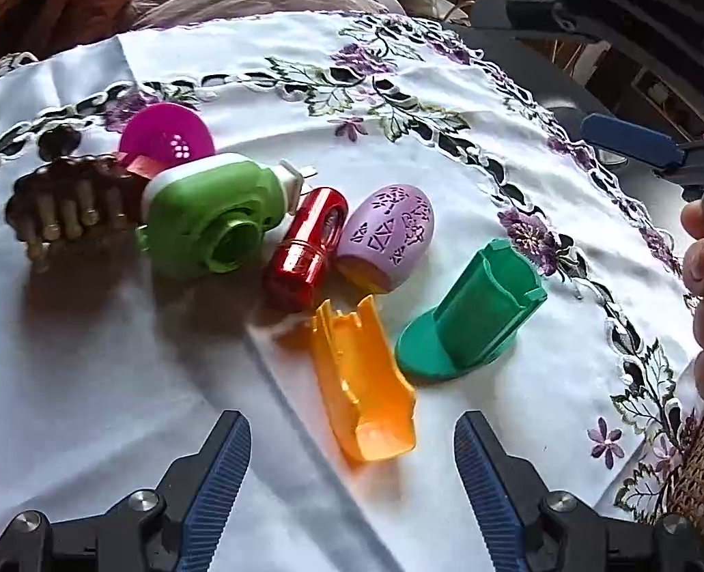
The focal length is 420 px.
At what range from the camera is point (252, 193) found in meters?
0.169

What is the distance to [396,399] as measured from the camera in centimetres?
15.4

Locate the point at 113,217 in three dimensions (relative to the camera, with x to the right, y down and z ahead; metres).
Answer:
(-0.101, -0.030, 0.157)

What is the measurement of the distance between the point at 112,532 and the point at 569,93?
66.4cm

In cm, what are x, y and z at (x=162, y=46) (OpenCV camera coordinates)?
(-16.3, -21.0, 29.6)

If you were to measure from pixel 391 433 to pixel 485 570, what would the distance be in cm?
7.5

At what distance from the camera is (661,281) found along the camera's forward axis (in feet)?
0.979

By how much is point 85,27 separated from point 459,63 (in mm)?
470

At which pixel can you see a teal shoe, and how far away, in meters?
(472, 318), 0.174 meters

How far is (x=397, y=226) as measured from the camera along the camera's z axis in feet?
0.674

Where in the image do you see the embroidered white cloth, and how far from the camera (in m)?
(41, 376), 0.138 m

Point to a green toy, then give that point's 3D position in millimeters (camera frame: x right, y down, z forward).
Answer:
(212, 226), at (-56, -24, 161)

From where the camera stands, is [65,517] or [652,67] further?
[65,517]

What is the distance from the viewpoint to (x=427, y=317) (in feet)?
0.660

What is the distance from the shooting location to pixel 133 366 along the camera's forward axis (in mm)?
154

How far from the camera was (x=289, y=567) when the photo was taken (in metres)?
0.126

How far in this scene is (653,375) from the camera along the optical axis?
0.231 meters

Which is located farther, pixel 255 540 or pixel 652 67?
pixel 255 540

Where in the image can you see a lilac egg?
[388,236]

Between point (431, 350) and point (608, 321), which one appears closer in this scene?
point (431, 350)

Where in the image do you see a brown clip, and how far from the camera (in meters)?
(72, 216), 0.141 meters

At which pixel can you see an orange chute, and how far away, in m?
(366, 383), 0.159 m

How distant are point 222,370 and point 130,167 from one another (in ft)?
0.351
